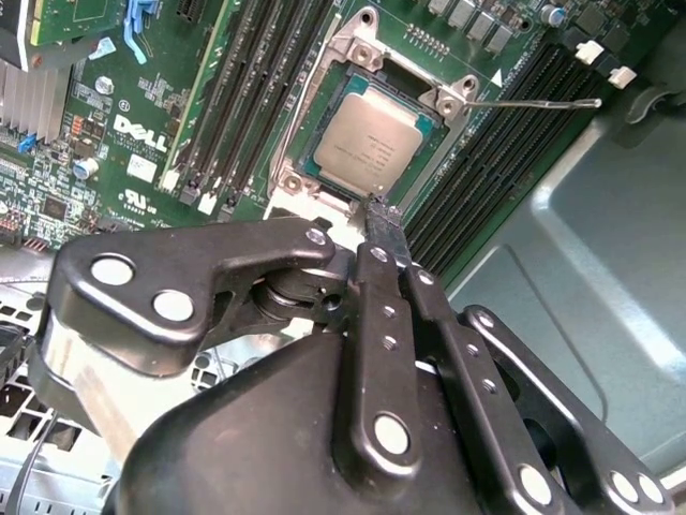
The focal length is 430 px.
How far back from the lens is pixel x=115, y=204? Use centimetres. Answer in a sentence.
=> Measured from the camera, pixel x=115, y=204 is 22.9 cm away.
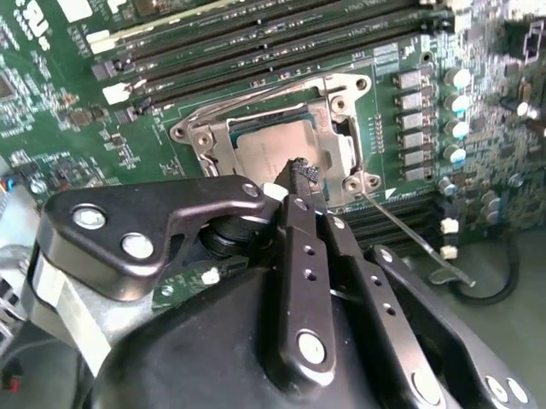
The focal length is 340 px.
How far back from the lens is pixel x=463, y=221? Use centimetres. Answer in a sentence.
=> Measured from the camera, pixel x=463, y=221 is 20.8 cm away.
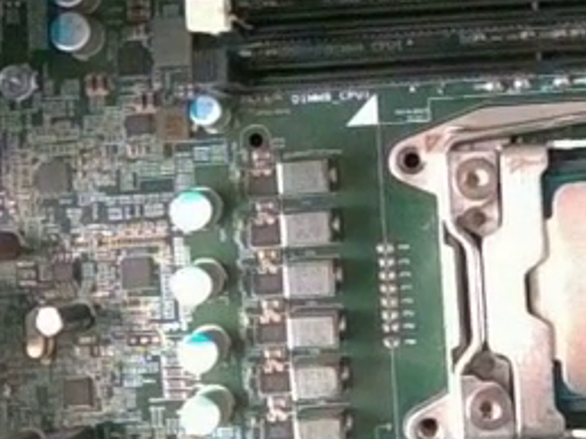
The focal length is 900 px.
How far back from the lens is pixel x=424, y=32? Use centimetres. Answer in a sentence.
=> Measured from the camera, pixel x=424, y=32 is 18.2 cm away.
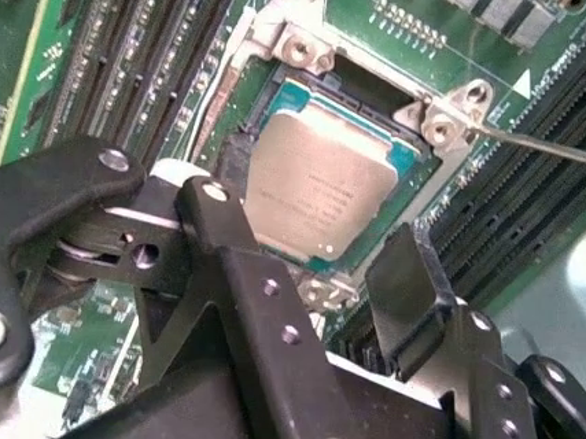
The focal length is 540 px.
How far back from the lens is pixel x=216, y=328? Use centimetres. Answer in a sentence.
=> Measured from the camera, pixel x=216, y=328 is 8.5 cm away.
